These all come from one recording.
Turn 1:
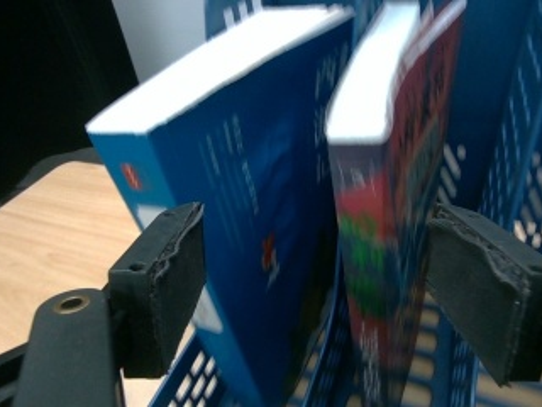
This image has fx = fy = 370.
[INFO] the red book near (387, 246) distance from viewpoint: 13 centimetres.
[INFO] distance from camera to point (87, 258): 45 centimetres.
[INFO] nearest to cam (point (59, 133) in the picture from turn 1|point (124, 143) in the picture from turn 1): Point (124, 143) in the picture from turn 1.
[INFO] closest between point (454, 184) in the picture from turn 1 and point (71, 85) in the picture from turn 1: Point (454, 184) in the picture from turn 1.
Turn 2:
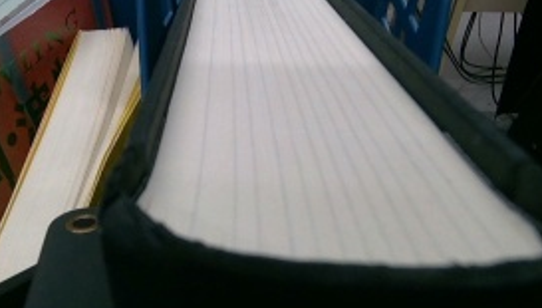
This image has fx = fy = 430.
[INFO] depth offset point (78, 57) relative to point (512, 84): -101 centimetres.
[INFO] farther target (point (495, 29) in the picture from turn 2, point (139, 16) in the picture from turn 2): Point (495, 29) in the picture from turn 2.
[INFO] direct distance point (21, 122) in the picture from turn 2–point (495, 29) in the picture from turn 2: 161 centimetres.
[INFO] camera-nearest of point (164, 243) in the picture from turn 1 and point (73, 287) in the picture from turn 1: Point (164, 243) in the picture from turn 1.
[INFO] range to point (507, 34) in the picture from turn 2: 148 centimetres.
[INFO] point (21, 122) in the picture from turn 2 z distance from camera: 14 centimetres.
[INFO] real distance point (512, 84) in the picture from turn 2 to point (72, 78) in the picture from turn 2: 124 centimetres.
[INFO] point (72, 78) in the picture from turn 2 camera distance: 14 centimetres.
